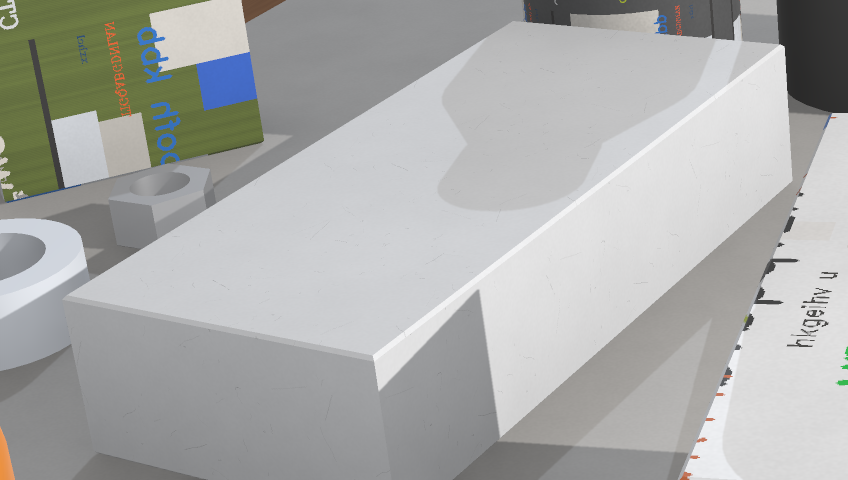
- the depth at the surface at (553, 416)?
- around 18.1 in
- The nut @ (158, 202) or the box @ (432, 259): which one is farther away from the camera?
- the nut
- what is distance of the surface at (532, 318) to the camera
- around 18.0 in
